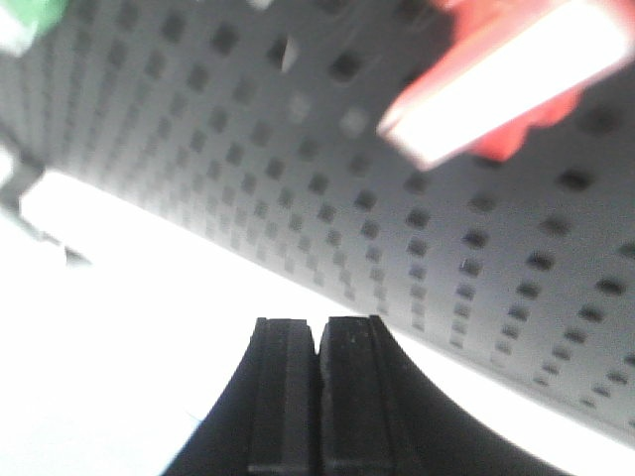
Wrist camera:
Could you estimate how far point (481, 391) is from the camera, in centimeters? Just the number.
21.7
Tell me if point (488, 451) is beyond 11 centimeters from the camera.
no
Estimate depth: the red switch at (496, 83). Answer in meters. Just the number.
0.088
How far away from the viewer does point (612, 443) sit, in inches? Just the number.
7.7
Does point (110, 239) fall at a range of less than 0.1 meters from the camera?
no
